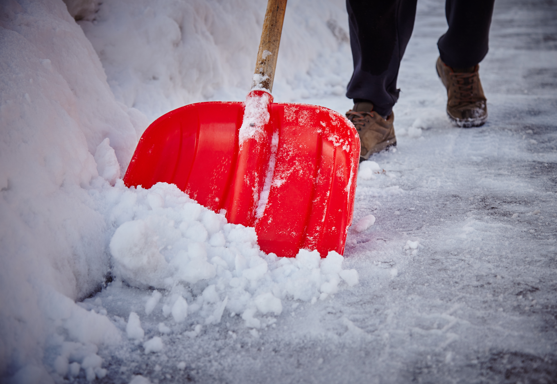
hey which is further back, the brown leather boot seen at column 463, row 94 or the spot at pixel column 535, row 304 The brown leather boot seen at column 463, row 94 lies farther out.
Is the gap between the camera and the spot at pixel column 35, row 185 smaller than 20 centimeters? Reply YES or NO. NO.
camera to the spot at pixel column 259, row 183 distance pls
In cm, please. Roughly 70 centimeters from the viewpoint.
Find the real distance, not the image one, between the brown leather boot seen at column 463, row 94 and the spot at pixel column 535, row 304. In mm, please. Estimated: 753 millimeters.
